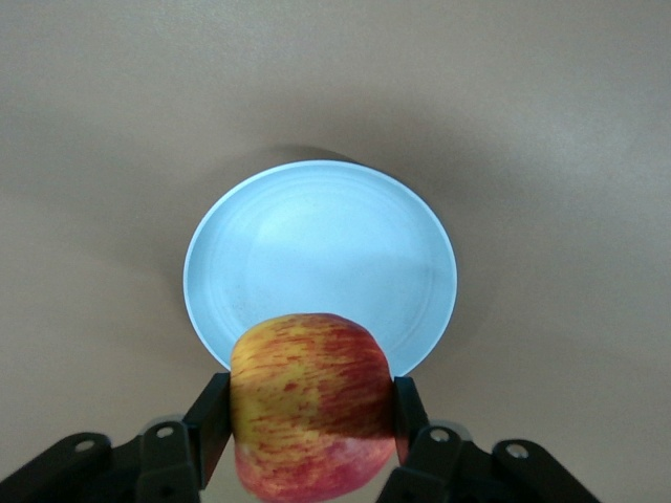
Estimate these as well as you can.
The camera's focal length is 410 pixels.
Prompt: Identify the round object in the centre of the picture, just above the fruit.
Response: It is a pale blue plate.

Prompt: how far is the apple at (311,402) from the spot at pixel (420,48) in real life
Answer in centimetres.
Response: 22.8

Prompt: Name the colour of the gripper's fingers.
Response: Black

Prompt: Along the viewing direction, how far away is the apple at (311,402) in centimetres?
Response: 13.1

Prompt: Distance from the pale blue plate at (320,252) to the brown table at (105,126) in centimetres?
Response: 16.9

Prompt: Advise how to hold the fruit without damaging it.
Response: Grip gently to avoid bruising

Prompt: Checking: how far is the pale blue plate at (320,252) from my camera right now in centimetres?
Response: 30.8

